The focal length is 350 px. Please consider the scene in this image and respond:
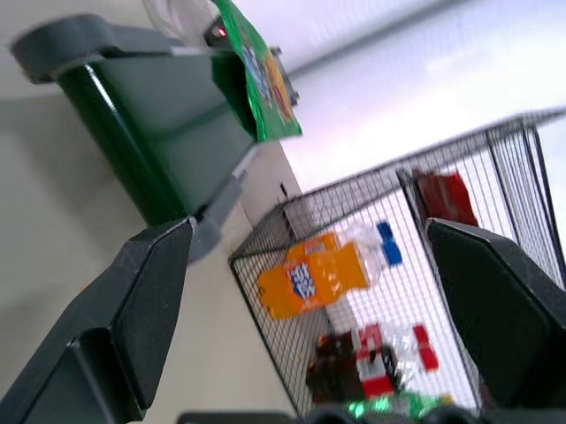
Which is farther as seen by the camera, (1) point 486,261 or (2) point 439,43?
(2) point 439,43

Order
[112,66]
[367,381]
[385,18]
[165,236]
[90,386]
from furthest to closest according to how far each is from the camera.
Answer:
[385,18] > [367,381] > [112,66] > [165,236] > [90,386]

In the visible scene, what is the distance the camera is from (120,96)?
0.158 meters

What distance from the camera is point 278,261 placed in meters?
0.466

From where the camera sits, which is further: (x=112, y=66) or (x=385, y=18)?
(x=385, y=18)

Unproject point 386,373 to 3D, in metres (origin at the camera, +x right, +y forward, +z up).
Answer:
(0.122, 0.407, -0.189)

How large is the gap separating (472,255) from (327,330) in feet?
1.779

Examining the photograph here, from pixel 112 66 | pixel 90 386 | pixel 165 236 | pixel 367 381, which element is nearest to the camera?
pixel 90 386

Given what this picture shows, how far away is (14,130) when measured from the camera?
17.8cm

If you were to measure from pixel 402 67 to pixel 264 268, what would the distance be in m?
0.636

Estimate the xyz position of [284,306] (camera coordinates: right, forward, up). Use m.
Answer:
(0.002, 0.387, -0.103)

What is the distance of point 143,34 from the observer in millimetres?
201

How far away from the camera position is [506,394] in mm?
70

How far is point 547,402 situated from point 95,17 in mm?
184

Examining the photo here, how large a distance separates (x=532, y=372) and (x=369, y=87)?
2.807ft

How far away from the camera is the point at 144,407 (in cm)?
6.9

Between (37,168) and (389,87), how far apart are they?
0.802 metres

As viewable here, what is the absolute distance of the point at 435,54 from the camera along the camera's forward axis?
2.588 feet

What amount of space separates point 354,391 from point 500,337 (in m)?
0.394

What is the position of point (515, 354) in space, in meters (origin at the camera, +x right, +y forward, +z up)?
(0.045, 0.068, -0.028)

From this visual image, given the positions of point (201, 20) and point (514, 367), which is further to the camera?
point (201, 20)

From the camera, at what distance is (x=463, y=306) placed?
0.283 feet

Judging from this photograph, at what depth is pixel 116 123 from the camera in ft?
0.515
